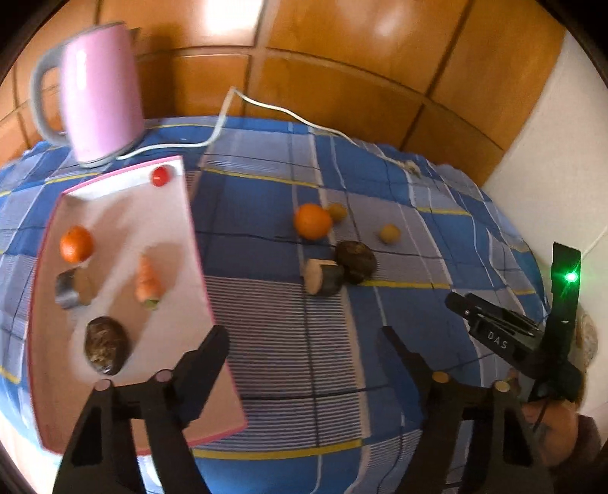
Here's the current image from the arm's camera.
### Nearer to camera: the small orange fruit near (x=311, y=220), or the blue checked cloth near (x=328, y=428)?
Going with the blue checked cloth.

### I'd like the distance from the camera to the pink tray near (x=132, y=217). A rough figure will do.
21 cm, roughly.

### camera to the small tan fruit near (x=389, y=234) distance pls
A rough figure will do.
I'd estimate 28 cm.

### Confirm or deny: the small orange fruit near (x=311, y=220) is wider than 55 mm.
No

